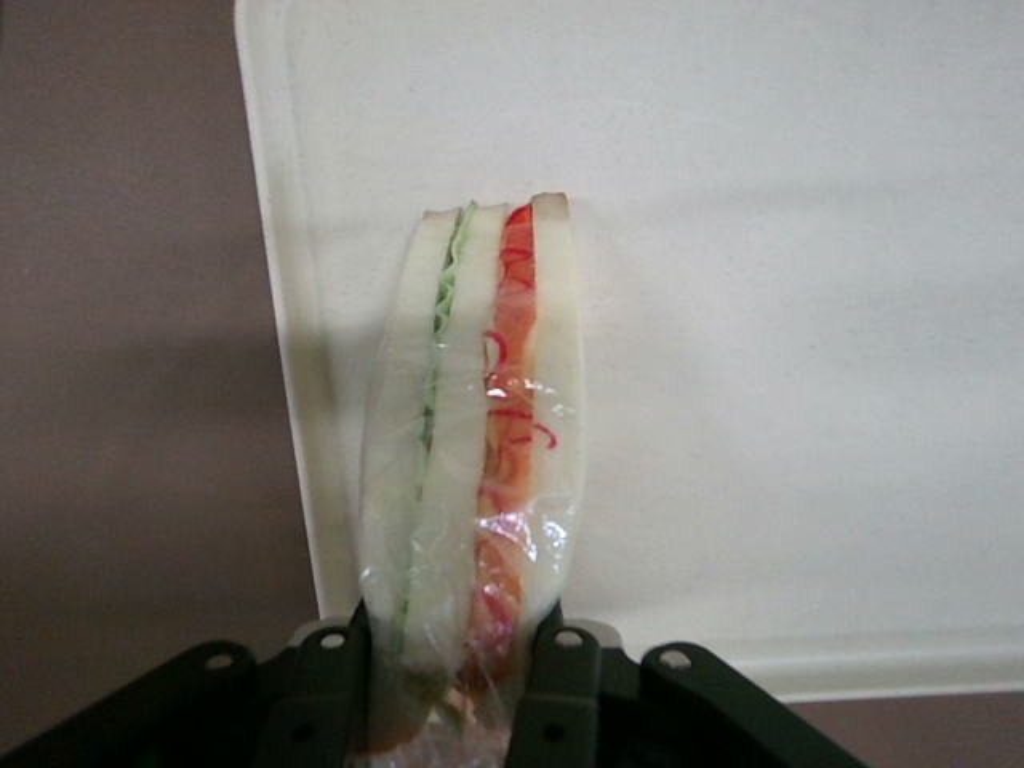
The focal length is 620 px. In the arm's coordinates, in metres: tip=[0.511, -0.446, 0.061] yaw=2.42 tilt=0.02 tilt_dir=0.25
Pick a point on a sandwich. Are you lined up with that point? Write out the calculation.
Sandwich: pixel (472, 464)
Where the gripper would land: (470, 591)
Offset right in the picture ≈ 0.004 m
Offset up in the picture ≈ 0.044 m
Picture right, in the arm's axes = (cos(yaw), sin(yaw)) = (cos(2.42), sin(2.42)) = (-0.751, 0.661)
Picture up, in the arm's axes = (-sin(yaw), cos(yaw)) = (-0.661, -0.751)
Move = offset right * picture right + offset up * picture up = 0.004 * (-0.751, 0.661) + 0.044 * (-0.661, -0.751) = (-0.032, -0.030) m
Goal = tip + move = (0.511, -0.446) + (-0.032, -0.030) = (0.479, -0.476) m
Length of the move = sqrt((-0.032)^2 + (-0.030)^2) = 0.044 m
Lined up (within 0.02 m)? 0.044 >= 0.02, so no
